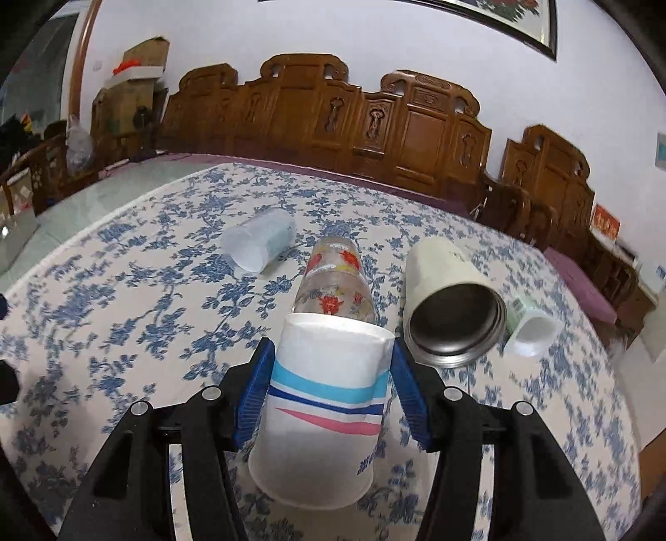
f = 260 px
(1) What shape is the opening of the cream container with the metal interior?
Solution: Round
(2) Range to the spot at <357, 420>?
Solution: 9.2 cm
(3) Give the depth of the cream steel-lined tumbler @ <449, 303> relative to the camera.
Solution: 21.8 cm
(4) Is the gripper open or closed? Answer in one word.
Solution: Open
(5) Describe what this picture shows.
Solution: A black gripper with blue pads is around a striped white paper cup above a table with a blue and white floral cloth, where other cups lie, with carved wooden seating behind.
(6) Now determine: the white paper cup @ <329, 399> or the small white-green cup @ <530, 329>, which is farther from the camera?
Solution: the small white-green cup
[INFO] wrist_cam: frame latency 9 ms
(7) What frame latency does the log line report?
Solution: 9 ms
